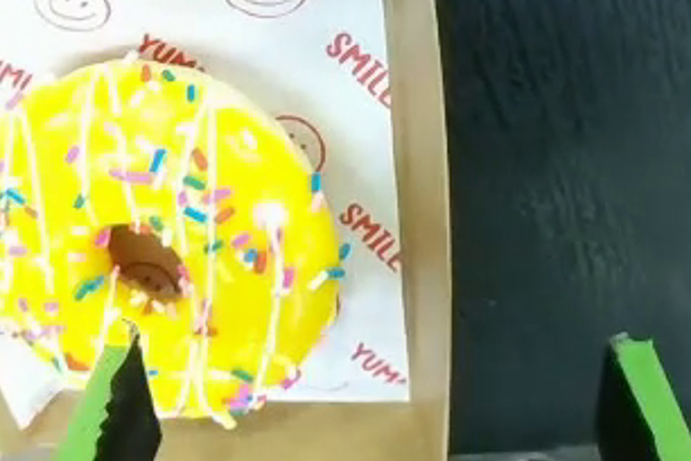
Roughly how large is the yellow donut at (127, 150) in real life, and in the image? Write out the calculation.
Real size ≈ 8.8 cm
Edges: (0, 119), (307, 350)
Size in pixels = √((307 - 0)² + (350 - 119)²) = 384 px
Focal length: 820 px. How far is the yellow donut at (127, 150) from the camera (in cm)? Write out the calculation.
Depth = focal length × real size / size in pixels = 820 × 8.8 / 384 = 18.8 cm
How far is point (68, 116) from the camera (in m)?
0.171
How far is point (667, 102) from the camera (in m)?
0.192
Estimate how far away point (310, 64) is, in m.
0.167
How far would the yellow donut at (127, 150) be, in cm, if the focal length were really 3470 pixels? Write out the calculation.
Depth = focal length × real size / size in pixels = 3470 × 8.8 / 384 = 79.5 cm
